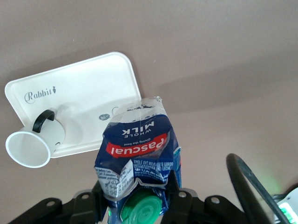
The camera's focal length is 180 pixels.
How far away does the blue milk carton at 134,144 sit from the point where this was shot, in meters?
0.141 meters.
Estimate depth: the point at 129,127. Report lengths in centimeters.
16.5 centimeters.
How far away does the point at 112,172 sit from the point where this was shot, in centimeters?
11.8 centimeters.
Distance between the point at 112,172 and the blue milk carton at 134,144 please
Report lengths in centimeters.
3.0 centimeters.
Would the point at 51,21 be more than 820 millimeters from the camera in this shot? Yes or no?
No.
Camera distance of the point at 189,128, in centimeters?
45.0 centimeters.
